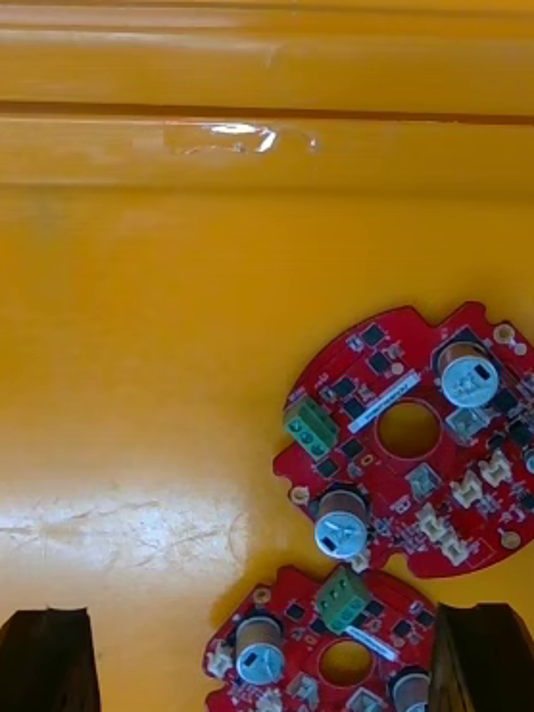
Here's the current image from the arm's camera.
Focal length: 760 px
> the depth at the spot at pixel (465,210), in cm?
Looks like 21.9 centimeters.
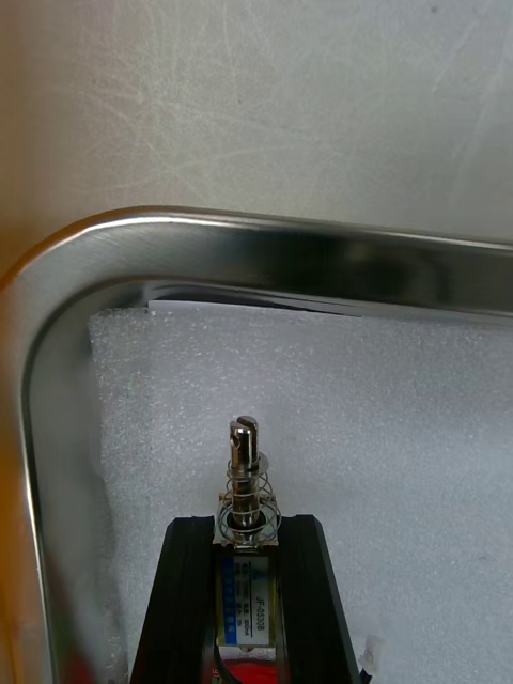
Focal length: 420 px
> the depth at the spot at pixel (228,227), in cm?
Looks like 6.6 centimeters.
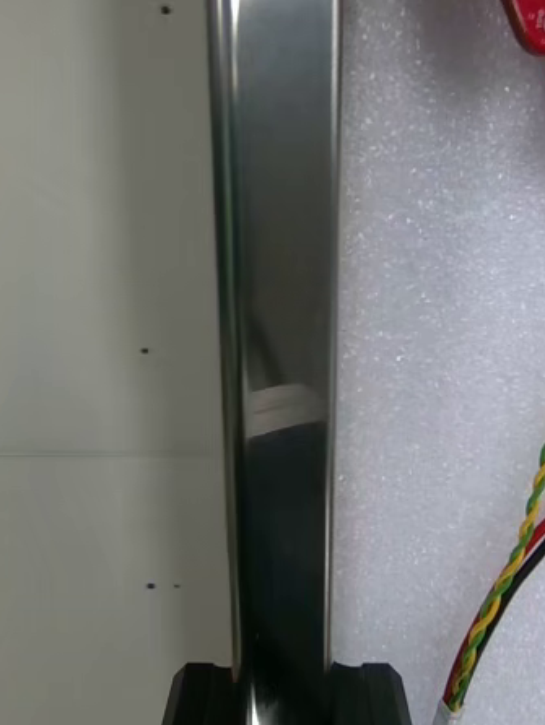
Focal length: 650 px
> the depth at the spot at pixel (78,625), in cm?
Looks like 15.3 centimeters.
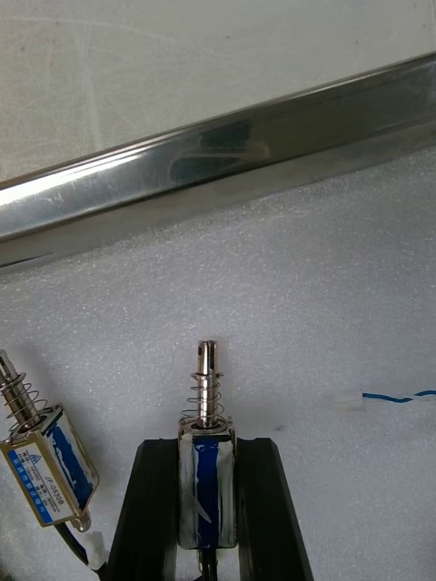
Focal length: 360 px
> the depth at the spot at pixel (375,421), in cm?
Looks like 11.2 centimeters.
